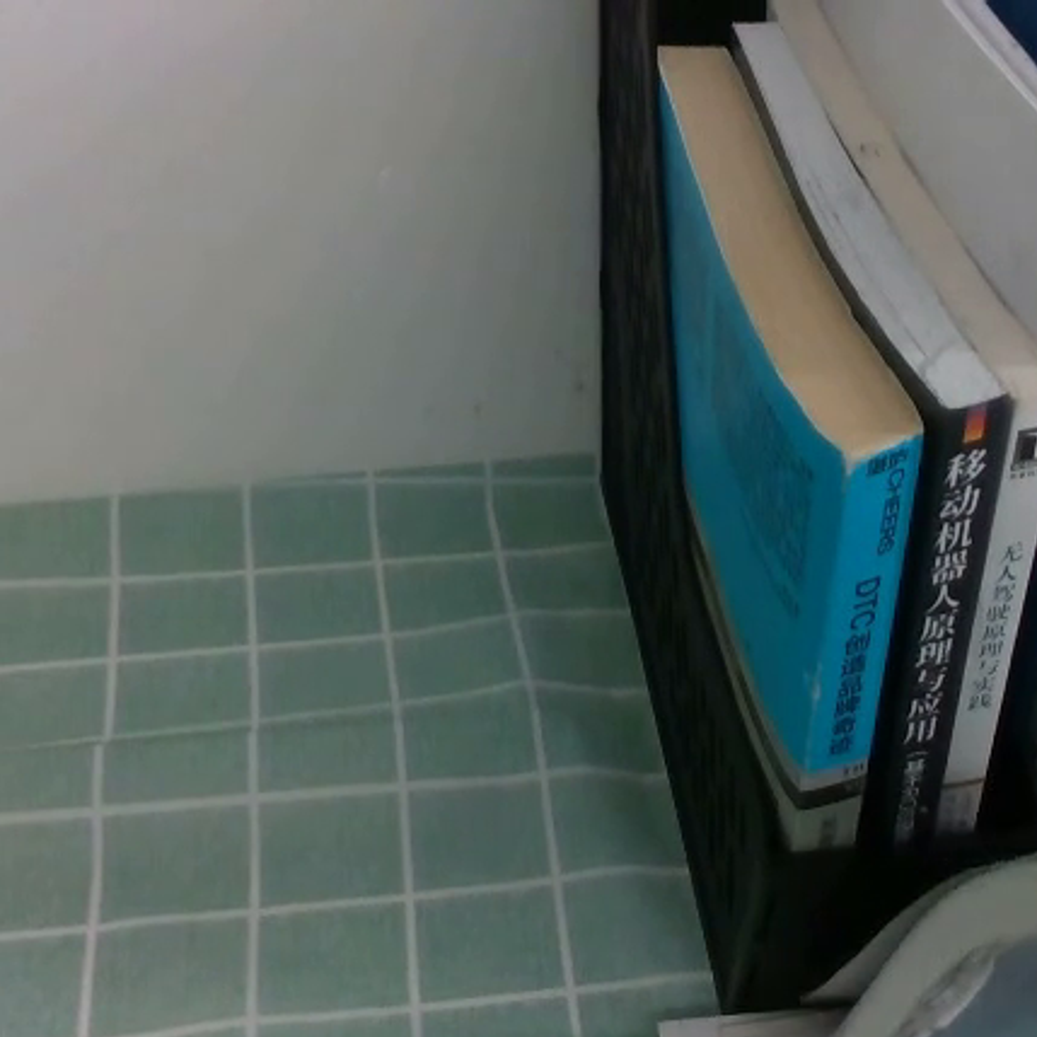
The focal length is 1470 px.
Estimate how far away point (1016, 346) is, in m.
0.335
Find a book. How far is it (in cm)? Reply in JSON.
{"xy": [798, 421], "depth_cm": 32.9}
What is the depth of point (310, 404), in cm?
60.8
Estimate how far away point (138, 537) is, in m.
0.598
